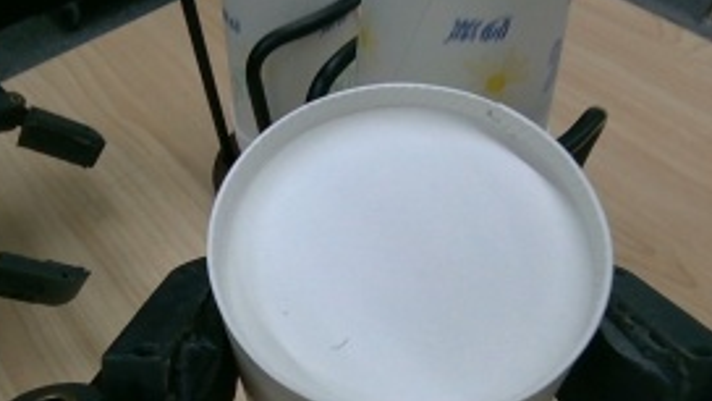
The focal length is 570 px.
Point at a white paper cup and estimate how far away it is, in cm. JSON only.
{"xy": [412, 266], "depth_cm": 8.1}
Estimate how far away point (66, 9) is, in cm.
144.9
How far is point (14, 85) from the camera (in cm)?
40.5
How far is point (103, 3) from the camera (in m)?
1.516
